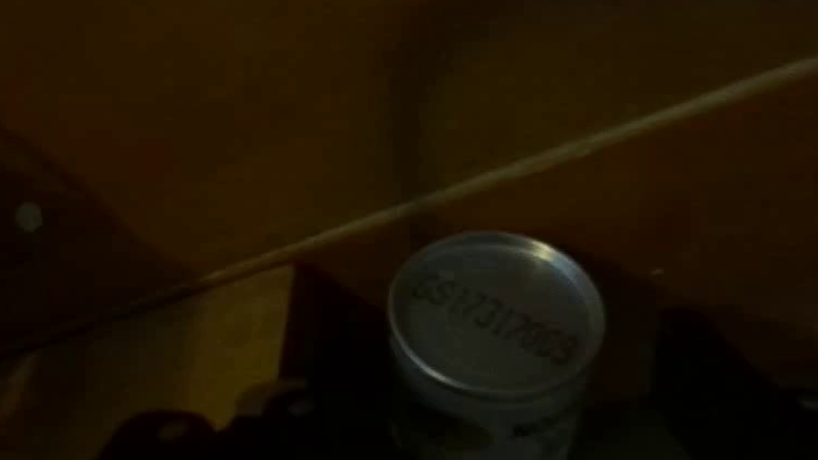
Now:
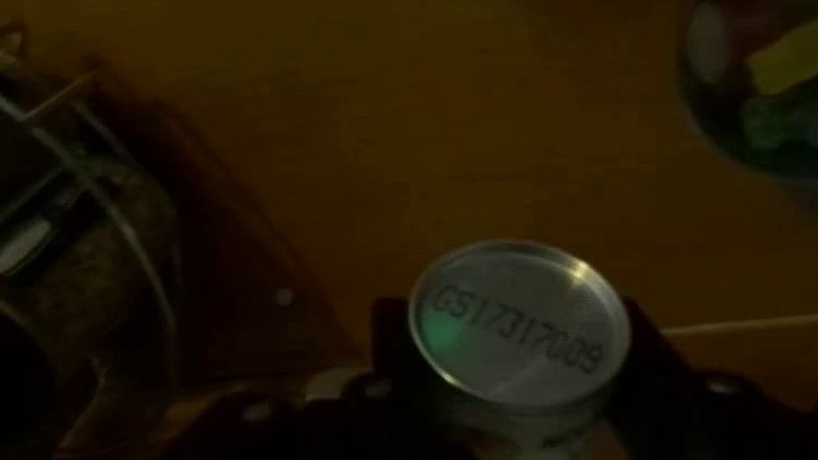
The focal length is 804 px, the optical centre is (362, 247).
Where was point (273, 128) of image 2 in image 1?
out of view
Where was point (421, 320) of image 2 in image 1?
moved
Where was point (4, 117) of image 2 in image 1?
out of view
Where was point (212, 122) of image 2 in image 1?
out of view
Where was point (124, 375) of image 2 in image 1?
out of view
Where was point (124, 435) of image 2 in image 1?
out of view
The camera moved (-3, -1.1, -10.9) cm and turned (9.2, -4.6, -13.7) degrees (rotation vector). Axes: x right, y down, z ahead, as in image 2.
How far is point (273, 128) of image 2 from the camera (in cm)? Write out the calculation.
In image 1: out of view, so can't triangulate
Depth ≈ 25.3 cm
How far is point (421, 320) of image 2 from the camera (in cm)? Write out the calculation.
In image 1: it moved, so can't triangulate
Depth ≈ 14.5 cm
